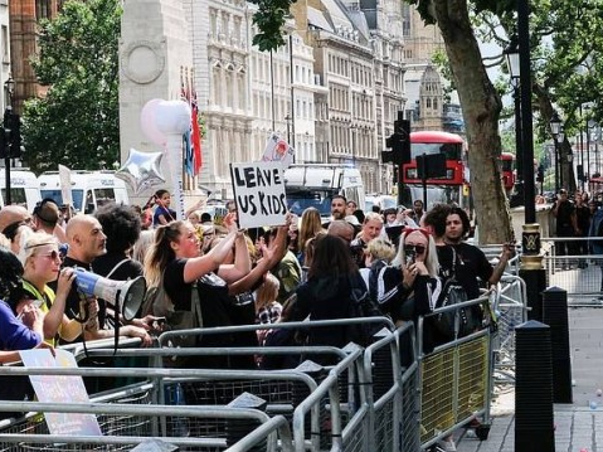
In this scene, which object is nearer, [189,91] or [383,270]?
[383,270]

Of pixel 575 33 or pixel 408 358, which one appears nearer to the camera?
pixel 408 358

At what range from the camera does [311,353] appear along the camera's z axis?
341 inches

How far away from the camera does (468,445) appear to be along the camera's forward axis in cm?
1244

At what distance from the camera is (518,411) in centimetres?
988

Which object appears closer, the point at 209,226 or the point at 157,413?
the point at 157,413

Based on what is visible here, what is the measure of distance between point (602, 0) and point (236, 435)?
74415 mm

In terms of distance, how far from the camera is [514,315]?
17336mm

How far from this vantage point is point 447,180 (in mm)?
64208

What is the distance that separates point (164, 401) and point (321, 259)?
182cm

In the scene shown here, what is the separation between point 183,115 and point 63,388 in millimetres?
21133

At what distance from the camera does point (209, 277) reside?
33.4 ft

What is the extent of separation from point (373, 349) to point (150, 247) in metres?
2.31

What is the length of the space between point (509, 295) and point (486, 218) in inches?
277

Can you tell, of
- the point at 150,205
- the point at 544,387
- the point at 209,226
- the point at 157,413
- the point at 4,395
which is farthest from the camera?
the point at 150,205

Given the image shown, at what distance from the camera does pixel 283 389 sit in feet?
28.3

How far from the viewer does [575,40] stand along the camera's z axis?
7649 centimetres

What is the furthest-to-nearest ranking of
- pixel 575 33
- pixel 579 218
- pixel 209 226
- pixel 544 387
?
pixel 575 33
pixel 579 218
pixel 209 226
pixel 544 387

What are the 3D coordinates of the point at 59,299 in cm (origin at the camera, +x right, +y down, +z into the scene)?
(-116, 35, 809)

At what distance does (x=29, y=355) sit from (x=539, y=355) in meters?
3.96

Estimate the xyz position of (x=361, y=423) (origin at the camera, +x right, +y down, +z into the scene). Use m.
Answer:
(0.28, 0.91, 7.71)

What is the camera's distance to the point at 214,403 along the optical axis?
9.22 m

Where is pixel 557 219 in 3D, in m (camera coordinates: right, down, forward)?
(5.47, -0.13, 35.92)
